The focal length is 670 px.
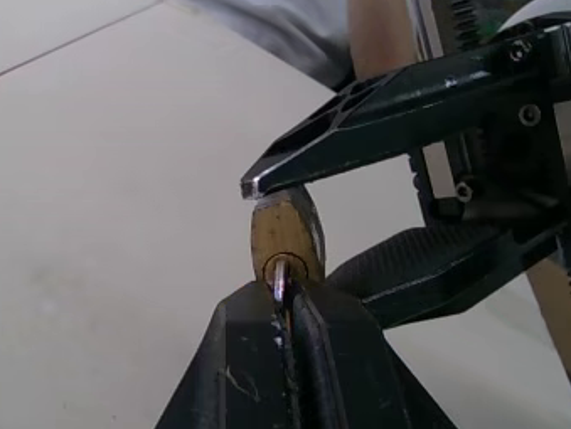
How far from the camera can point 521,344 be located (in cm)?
44.1

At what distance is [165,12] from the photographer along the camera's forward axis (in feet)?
2.336

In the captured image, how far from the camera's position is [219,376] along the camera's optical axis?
0.231 feet

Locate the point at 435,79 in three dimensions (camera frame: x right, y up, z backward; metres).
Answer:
(0.031, 0.028, -0.145)

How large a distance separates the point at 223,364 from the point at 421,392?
21 mm

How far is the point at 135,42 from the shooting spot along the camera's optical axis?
0.514 m

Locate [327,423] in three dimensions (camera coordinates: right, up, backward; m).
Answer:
(0.004, -0.021, -0.065)

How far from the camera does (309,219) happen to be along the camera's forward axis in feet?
0.357

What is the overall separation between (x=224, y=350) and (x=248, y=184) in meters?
0.048

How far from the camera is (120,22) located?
0.534m

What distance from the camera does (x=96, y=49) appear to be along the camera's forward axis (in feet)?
1.499

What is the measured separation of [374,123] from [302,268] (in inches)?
1.56

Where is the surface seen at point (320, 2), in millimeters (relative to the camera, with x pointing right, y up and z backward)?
(46, 286, -921)

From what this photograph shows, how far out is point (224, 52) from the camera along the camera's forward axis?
0.698m

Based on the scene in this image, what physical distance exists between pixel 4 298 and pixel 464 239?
0.158 meters

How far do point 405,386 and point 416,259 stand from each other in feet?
0.273

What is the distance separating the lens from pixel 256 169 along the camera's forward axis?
0.120 meters
